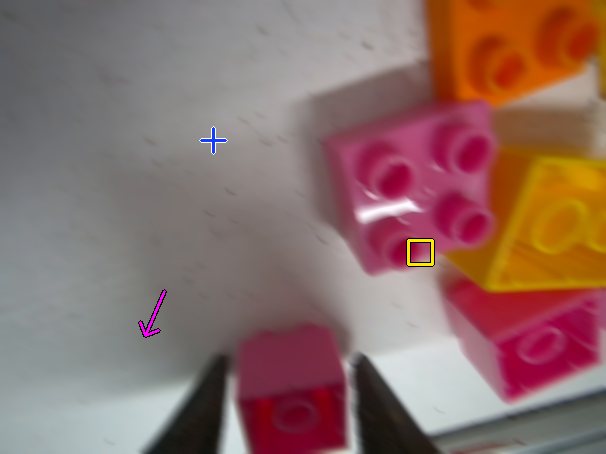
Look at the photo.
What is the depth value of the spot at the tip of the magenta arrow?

Approximately 3 in

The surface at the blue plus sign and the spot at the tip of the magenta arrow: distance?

Approximately 3 in

